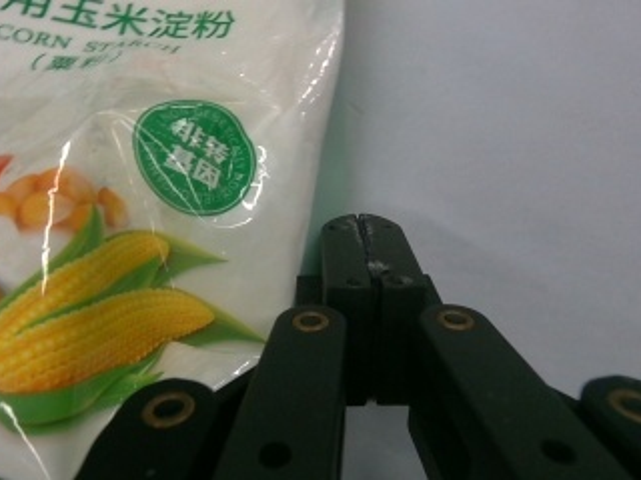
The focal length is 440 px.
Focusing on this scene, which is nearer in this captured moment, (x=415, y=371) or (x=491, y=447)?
(x=491, y=447)

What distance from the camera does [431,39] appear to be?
14.7 cm

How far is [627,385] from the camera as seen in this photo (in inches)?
2.33

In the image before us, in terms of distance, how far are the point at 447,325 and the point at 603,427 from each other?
0.98 inches

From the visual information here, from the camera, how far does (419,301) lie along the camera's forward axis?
0.259 feet

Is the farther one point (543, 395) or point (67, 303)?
point (67, 303)

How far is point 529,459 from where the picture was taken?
4.6cm

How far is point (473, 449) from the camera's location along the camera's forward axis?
5.4cm

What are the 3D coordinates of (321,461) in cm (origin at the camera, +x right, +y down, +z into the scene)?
(0.0, 2.4, 4.7)

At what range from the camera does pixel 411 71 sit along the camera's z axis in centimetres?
14.6

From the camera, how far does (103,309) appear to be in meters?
0.094

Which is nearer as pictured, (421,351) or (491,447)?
(491,447)

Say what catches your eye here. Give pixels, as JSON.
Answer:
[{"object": "bag", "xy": [107, 201]}]

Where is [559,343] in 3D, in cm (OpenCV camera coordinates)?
(6.7, 2.9, 11.9)

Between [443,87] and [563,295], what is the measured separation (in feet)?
0.248

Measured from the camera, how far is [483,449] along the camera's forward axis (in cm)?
5.1

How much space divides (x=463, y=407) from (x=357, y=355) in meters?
0.026

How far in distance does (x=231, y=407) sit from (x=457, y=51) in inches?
5.30
